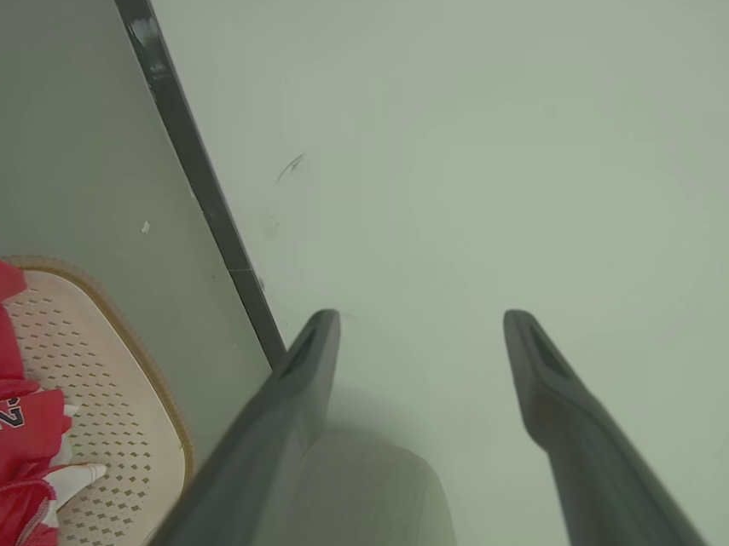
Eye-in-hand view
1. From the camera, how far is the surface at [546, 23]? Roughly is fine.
16 inches
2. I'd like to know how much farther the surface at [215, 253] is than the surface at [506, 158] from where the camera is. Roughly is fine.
8 inches
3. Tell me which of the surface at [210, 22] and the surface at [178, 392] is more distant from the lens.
the surface at [178, 392]
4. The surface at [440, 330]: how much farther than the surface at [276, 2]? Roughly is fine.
7 inches
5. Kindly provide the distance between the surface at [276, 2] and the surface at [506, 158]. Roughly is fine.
13 inches
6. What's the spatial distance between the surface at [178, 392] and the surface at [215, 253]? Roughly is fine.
8 inches
